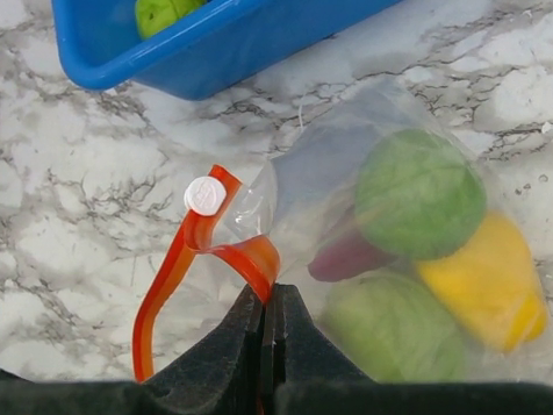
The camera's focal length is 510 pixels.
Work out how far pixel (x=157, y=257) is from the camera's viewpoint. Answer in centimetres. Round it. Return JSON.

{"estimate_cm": 48}

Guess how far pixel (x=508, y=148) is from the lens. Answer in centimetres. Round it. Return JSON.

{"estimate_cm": 36}

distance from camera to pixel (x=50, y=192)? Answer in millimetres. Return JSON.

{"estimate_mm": 552}

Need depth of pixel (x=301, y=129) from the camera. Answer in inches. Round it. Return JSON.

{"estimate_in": 17}

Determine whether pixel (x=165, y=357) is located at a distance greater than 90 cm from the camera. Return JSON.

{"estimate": false}

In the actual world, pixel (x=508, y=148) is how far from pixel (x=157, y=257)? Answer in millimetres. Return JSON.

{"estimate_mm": 317}

